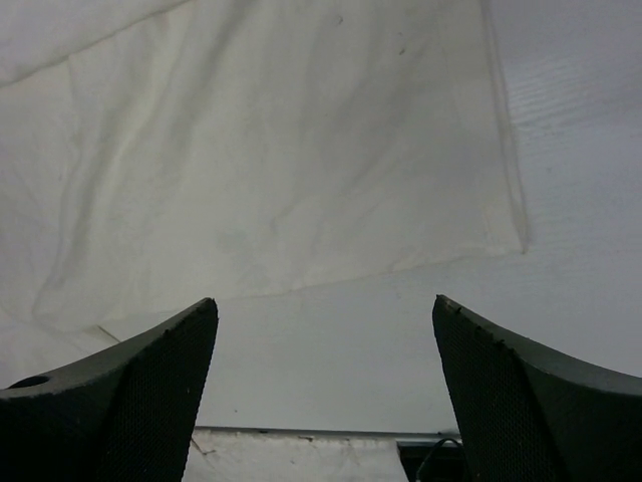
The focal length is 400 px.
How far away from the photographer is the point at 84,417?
2.68 inches

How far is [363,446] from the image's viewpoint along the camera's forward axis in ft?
1.237

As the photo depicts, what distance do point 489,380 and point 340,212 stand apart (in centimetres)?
16.4

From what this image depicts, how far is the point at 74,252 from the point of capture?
0.332 m

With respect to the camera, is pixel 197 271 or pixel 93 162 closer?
pixel 93 162

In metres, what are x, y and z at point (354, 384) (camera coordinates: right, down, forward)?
(0.022, 0.118, 0.340)

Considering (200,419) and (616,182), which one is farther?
(200,419)

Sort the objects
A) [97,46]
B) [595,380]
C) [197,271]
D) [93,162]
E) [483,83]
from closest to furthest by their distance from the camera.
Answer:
[595,380] < [483,83] < [97,46] < [93,162] < [197,271]

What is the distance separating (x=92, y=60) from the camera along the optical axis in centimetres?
22.3

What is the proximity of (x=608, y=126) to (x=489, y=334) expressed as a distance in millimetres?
149

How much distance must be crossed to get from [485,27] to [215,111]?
0.146 meters

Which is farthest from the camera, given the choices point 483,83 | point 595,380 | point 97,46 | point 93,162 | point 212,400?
point 212,400

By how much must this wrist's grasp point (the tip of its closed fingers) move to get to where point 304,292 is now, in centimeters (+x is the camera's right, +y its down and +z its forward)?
(-1.7, 1.6, 14.5)

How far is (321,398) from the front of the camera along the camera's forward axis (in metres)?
0.362

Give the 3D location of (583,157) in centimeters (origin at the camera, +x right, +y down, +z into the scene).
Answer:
(12.9, -4.6, 19.9)

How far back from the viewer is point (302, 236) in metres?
0.267

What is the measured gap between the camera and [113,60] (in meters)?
0.221

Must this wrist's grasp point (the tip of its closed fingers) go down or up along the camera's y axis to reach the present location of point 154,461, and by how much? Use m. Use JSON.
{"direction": "down", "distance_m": 0.034}

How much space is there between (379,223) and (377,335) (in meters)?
0.099

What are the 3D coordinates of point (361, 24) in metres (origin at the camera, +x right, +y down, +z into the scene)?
(0.015, -0.105, 0.185)

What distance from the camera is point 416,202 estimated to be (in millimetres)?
234

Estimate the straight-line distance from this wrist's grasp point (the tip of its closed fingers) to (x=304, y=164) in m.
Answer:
0.112

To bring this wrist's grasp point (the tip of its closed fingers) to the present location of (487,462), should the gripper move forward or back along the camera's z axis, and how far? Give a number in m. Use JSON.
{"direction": "back", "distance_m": 0.048}

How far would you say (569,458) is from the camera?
2.63 inches

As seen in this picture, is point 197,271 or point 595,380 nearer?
point 595,380

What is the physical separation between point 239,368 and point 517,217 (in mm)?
272

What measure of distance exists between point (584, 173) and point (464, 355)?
14.4 cm
